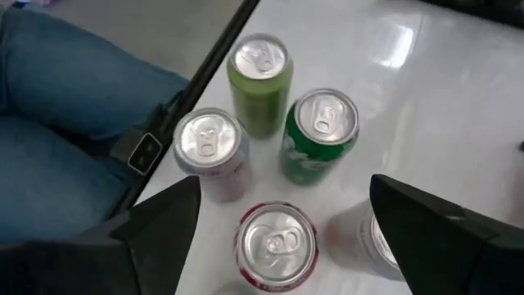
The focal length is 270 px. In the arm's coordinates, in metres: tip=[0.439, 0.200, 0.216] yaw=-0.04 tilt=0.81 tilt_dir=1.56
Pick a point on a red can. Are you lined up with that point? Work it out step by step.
Red can: pixel (276, 246)
Spot straight below the gripper: (280, 228)
Offset right in the image ≈ -0.003 m
Offset up in the image ≈ -0.011 m
Image right, in the arm's axes = (cos(yaw), sin(yaw)) = (cos(-0.04), sin(-0.04)) = (0.999, -0.040)
Image up, in the arm's axes = (-sin(yaw), cos(yaw)) = (0.040, 0.999)
Move = offset right × image right + offset up × image up = -0.003 × (0.999, -0.040) + (-0.011) × (0.040, 0.999) = (-0.003, -0.011) m
Target = tip + move = (0.439, 0.200) + (-0.003, -0.011) = (0.436, 0.189) m
Distance to move = √((-0.003)² + (-0.011)²) = 0.011 m
Lined up (within 0.02 m)? 0.011 < 0.02, so yes
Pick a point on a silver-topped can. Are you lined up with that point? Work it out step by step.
Silver-topped can: pixel (211, 155)
Spot straight below the gripper: (280, 228)
Offset right in the image ≈ -0.053 m
Offset up in the image ≈ 0.057 m
Image right, in the arm's axes = (cos(yaw), sin(yaw)) = (cos(-0.04), sin(-0.04)) = (0.999, -0.040)
Image up, in the arm's axes = (-sin(yaw), cos(yaw)) = (0.040, 0.999)
Move = offset right × image right + offset up × image up = -0.053 × (0.999, -0.040) + 0.057 × (0.040, 0.999) = (-0.051, 0.059) m
Target = tip + move = (0.439, 0.200) + (-0.051, 0.059) = (0.388, 0.259) m
Distance to move = √((-0.051)² + 0.059²) = 0.078 m
Lined up (within 0.02 m)? 0.078 ≥ 0.02, so no
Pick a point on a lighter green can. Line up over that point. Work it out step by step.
Lighter green can: pixel (261, 83)
Spot straight below the gripper: (280, 228)
Offset right in the image ≈ -0.013 m
Offset up in the image ≈ 0.131 m
Image right, in the arm's axes = (cos(yaw), sin(yaw)) = (cos(-0.04), sin(-0.04)) = (0.999, -0.040)
Image up, in the arm's axes = (-sin(yaw), cos(yaw)) = (0.040, 0.999)
Move = offset right × image right + offset up × image up = -0.013 × (0.999, -0.040) + 0.131 × (0.040, 0.999) = (-0.008, 0.131) m
Target = tip + move = (0.439, 0.200) + (-0.008, 0.131) = (0.431, 0.331) m
Distance to move = √((-0.008)² + 0.131²) = 0.131 m
Lined up already (within 0.02 m)? 0.131 ≥ 0.02, so no
